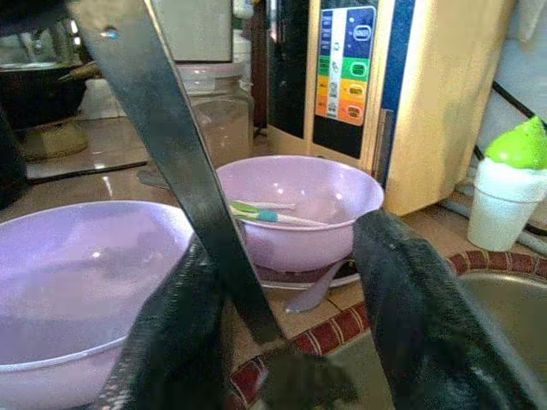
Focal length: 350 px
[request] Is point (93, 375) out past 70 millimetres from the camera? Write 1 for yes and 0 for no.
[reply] 1
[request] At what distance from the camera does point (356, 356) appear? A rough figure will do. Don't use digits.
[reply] two hundred thirty-eight millimetres
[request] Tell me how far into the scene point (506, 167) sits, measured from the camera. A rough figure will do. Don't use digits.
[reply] two hundred seventy-five millimetres
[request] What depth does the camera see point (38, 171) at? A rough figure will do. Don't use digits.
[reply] four hundred sixty-four millimetres
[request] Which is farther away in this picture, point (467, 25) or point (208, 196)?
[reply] point (467, 25)
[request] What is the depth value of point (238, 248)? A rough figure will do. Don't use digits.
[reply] sixty-eight millimetres
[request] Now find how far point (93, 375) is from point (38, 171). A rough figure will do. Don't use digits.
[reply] four hundred twenty-six millimetres
